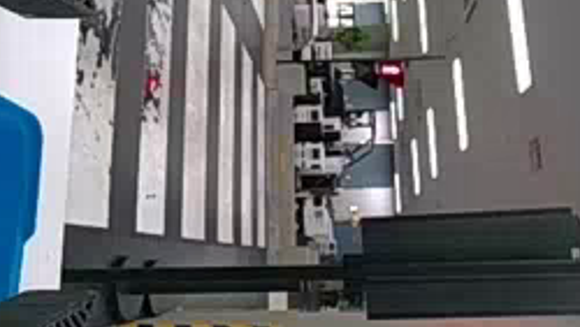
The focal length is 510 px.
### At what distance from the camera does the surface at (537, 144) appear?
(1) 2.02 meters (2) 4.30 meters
(2) 4.30 meters

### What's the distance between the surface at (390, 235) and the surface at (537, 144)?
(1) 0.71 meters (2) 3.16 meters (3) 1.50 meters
(2) 3.16 meters

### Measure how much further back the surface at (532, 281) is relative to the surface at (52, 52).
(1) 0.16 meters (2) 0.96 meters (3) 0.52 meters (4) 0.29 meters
(2) 0.96 meters

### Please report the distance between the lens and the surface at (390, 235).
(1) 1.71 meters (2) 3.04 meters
(1) 1.71 meters

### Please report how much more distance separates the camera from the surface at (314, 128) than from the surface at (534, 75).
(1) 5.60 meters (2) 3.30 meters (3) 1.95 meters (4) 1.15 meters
(1) 5.60 meters

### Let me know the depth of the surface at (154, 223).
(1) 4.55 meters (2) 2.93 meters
(2) 2.93 meters

